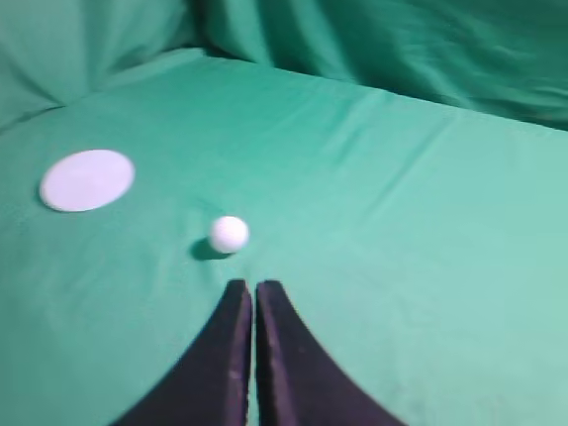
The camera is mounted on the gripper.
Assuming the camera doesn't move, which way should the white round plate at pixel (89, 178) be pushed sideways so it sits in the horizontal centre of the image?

right

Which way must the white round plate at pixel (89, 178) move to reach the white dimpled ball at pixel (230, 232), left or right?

right

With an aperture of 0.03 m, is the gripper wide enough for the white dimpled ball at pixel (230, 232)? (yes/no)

no

